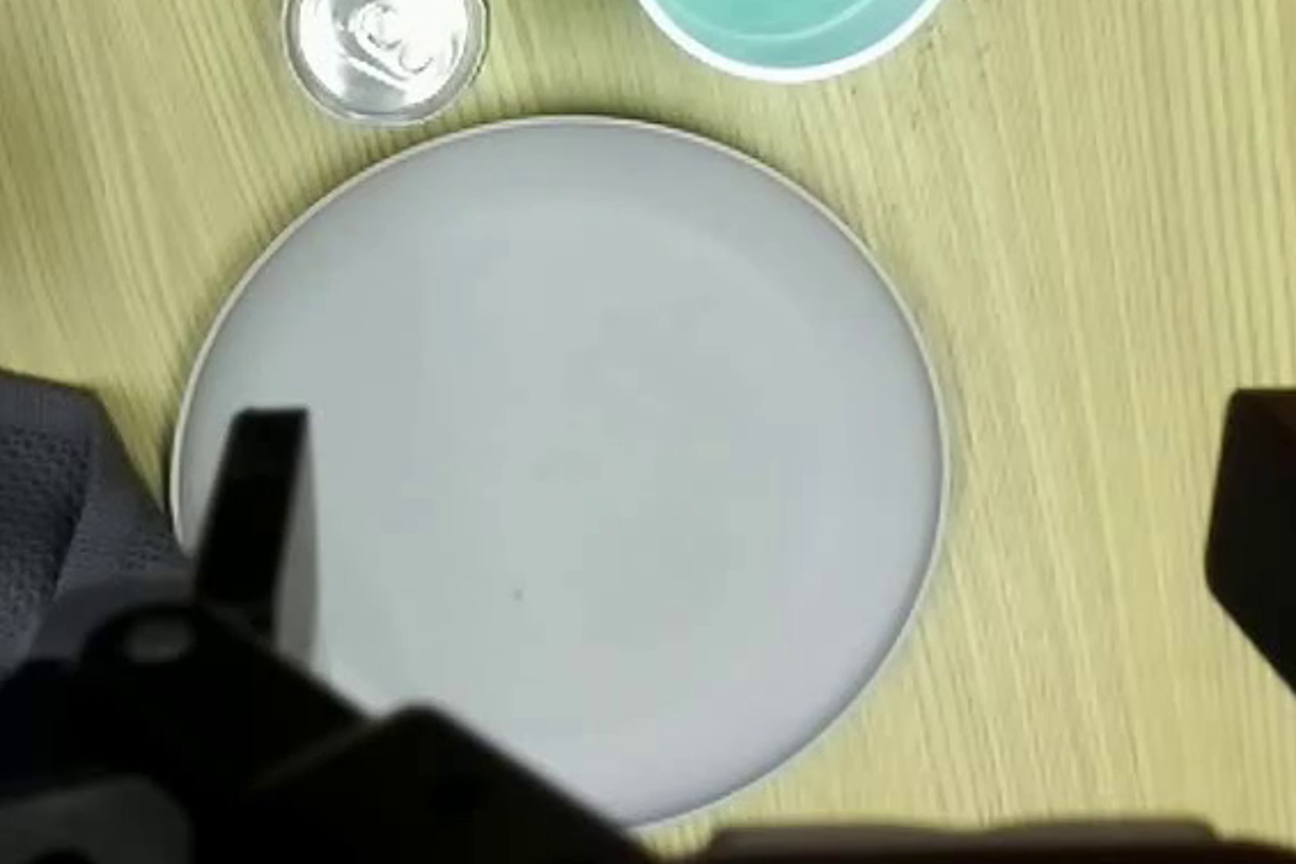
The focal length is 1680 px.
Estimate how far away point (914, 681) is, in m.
0.61
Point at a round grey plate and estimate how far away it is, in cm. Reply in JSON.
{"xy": [583, 333], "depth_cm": 57.3}
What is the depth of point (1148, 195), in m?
0.57
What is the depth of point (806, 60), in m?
0.43
